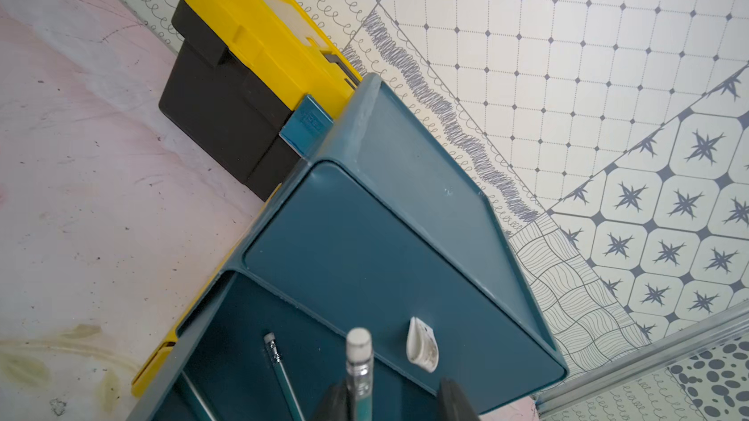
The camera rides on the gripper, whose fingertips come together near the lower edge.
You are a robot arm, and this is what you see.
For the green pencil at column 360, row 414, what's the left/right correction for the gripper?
Left 9 mm
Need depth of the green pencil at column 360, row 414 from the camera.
~82 mm
